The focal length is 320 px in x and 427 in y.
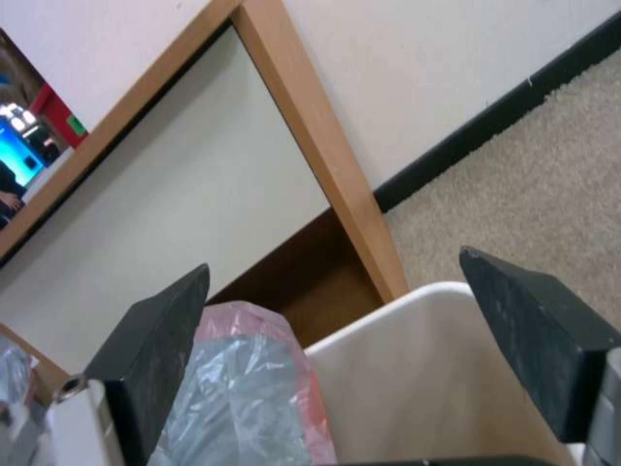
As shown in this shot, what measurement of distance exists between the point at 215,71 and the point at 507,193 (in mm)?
561

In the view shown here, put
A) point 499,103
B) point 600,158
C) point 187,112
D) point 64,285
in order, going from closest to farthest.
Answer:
1. point 187,112
2. point 64,285
3. point 600,158
4. point 499,103

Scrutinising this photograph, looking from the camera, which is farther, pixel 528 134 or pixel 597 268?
pixel 528 134

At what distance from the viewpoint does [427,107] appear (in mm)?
671

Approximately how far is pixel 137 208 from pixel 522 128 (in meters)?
0.727

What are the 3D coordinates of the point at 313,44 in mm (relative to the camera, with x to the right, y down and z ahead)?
(5, -267, 593)

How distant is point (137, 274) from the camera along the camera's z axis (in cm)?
35.1

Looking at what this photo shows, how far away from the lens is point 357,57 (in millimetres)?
613

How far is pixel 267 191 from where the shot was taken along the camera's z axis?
31.9 cm

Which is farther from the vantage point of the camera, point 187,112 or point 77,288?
point 77,288

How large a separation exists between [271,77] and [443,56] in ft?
1.643

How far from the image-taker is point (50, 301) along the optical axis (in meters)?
0.357

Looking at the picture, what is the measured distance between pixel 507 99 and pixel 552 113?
3.33 inches

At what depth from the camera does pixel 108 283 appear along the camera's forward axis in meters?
0.354

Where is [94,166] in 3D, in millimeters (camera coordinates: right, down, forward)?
(-197, -46, 285)

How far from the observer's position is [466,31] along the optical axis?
24.08 inches

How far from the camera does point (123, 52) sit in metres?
0.570

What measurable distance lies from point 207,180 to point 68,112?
2.215 feet

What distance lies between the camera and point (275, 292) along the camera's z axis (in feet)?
2.238

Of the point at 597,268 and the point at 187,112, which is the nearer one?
the point at 187,112

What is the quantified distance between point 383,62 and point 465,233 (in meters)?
0.295

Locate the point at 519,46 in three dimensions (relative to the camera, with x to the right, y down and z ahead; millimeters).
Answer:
(423, -285, 633)

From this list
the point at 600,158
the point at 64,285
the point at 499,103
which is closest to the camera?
the point at 64,285
